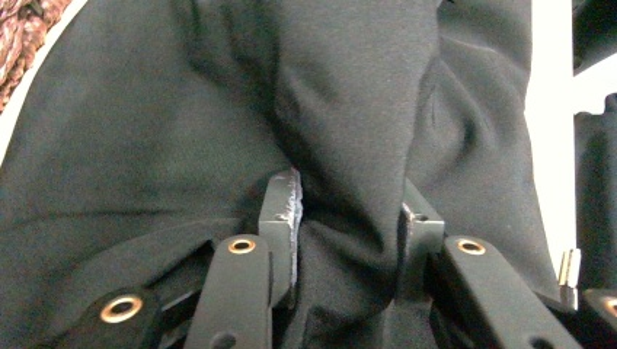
Give the depth of the surface at x=108, y=218 relative to the camera.
Answer:
8.5 cm
In the actual world, the surface at x=537, y=327 is how far from the surface at x=134, y=128?
Answer:
10.4 cm
What's the camera depth reading for the surface at x=396, y=252?
Answer:
7.4 cm
Using depth, how far is the surface at x=152, y=79 from the surface at x=108, y=218?
Answer:
4.4 cm
The surface at x=152, y=79: more than 7 cm from the lens or not?
Answer:
yes
So how far away from us is the surface at x=134, y=128 in this picture?
Answer:
9.2 cm
